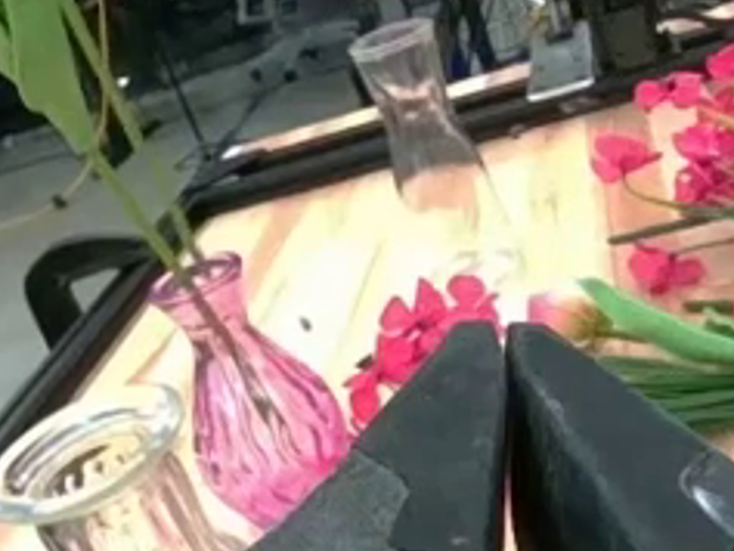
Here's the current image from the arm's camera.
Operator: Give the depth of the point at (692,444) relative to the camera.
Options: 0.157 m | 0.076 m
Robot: 0.076 m
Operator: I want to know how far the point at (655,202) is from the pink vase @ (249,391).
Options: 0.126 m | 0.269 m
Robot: 0.269 m
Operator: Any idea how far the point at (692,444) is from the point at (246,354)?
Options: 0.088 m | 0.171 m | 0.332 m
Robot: 0.332 m
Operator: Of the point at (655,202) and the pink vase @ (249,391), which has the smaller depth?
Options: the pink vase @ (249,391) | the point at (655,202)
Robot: the pink vase @ (249,391)
